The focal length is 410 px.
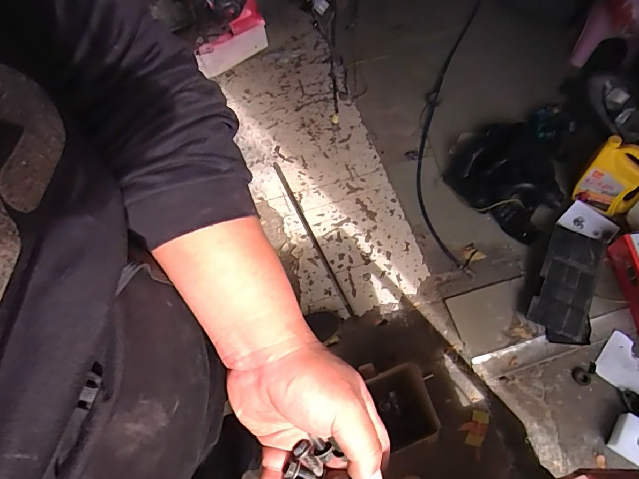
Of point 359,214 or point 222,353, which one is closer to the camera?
point 222,353

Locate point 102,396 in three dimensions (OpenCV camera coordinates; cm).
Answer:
(-11.5, 8.5, 23.3)

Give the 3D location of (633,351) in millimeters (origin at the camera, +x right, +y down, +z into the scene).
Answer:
(991, 353, 1192)

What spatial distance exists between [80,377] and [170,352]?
0.089 meters

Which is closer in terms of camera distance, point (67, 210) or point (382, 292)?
point (67, 210)

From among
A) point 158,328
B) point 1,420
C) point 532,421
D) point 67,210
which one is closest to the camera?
point 1,420

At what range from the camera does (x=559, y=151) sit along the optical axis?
150.3cm

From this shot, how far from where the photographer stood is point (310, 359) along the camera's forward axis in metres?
0.292

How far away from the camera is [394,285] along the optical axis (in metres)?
1.388

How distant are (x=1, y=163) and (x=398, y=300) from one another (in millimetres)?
1268

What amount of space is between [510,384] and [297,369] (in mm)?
1160

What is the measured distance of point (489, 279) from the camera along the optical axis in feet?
4.436

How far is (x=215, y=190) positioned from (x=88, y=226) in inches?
3.44

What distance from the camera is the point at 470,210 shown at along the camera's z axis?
1.459 metres

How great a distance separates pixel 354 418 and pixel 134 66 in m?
0.289

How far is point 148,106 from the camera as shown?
298 mm

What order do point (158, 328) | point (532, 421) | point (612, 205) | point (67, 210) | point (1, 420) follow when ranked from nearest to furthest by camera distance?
point (1, 420) → point (67, 210) → point (158, 328) → point (532, 421) → point (612, 205)

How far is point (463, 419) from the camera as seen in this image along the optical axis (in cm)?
117.2

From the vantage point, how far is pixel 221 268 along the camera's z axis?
304 millimetres

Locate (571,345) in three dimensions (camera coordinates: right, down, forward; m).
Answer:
(0.798, 0.338, 1.218)

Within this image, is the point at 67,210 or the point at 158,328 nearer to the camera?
the point at 67,210

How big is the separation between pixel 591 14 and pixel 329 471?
2222 mm

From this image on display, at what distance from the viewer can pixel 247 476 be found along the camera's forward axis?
116.4 centimetres
